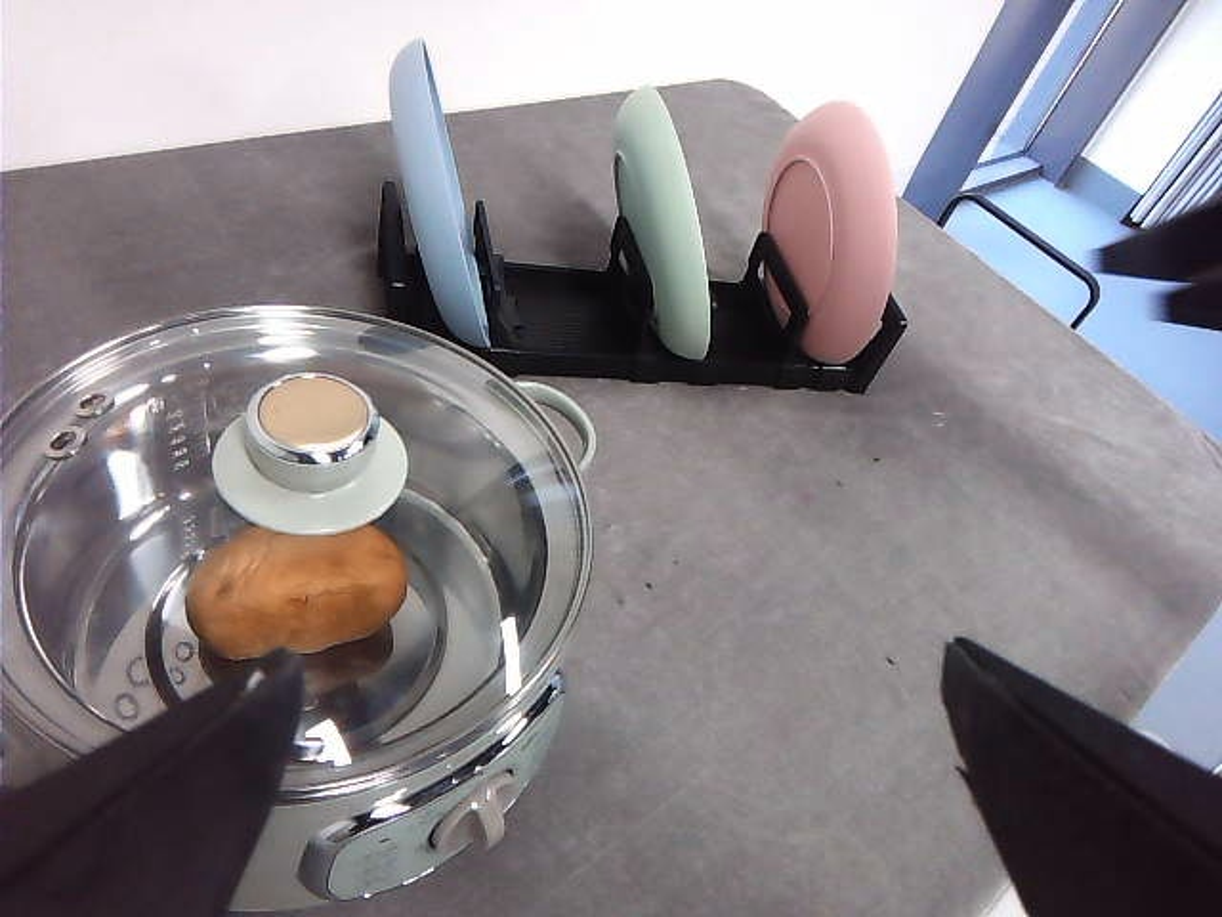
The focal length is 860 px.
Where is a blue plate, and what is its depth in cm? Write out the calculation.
Pixel: (417, 119)
Endpoints: (407, 203), (461, 190)
Size in the image = √((461 - 407)² + (203 - 190)²) = 56 px
Actual size ≈ 3.4 cm
Distance from the camera = focal length × actual size / size in the image = 860 × 3.4 / 56 = 52.2 cm
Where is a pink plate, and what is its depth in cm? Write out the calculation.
Pixel: (829, 211)
Endpoints: (830, 104), (830, 362)
Size in the image = 362 - 104 = 258 px
Actual size ≈ 19.4 cm
Distance from the camera = focal length × actual size / size in the image = 860 × 19.4 / 258 = 64.7 cm
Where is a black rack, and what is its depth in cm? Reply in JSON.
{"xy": [558, 319], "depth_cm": 70.4}
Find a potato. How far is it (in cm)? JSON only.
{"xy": [270, 591], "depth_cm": 38.1}
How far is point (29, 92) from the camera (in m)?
0.629
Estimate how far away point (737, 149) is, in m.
1.023
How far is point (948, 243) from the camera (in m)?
1.006
